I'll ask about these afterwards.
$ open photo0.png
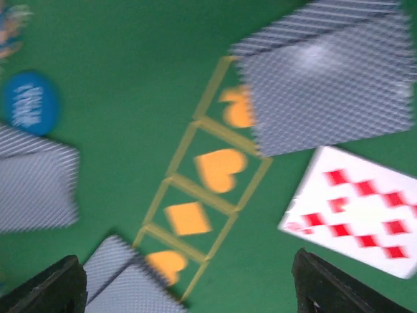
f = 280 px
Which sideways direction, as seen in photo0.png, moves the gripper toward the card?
right
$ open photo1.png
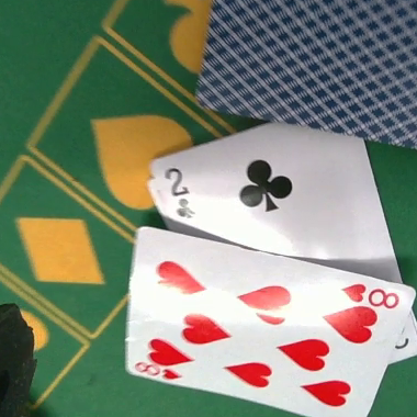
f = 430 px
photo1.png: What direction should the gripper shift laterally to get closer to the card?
right
